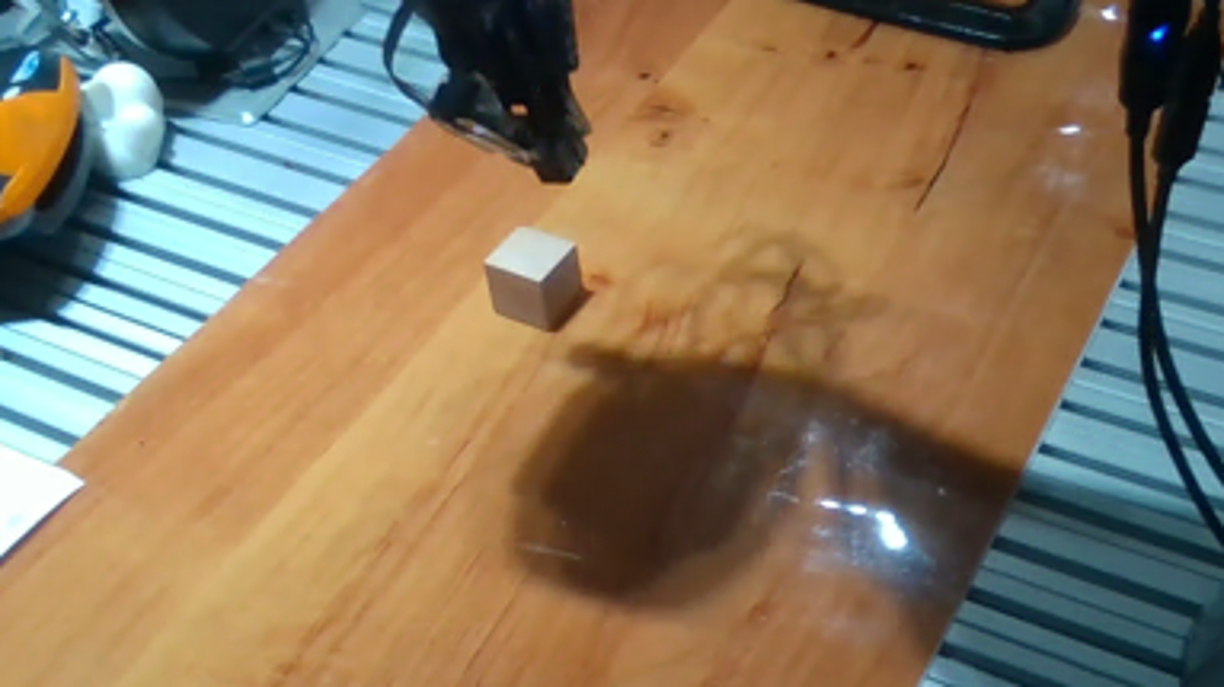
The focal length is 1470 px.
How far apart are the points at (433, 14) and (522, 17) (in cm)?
5.9
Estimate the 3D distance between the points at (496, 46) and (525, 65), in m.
0.021
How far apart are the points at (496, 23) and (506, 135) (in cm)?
5.7
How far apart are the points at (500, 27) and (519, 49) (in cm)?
1.5
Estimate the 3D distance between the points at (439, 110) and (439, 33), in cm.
3.8
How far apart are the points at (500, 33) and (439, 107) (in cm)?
5.0
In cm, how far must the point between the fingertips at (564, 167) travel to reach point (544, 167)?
2.6
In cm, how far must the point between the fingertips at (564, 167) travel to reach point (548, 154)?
2.8
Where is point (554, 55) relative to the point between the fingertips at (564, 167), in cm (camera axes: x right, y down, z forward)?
0.1, -5.2, -4.8
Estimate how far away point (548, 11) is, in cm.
82.0
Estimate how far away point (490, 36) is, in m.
0.764
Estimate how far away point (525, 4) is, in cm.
77.6
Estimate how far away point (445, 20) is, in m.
0.740
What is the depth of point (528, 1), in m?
0.777
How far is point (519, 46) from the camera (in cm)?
77.3
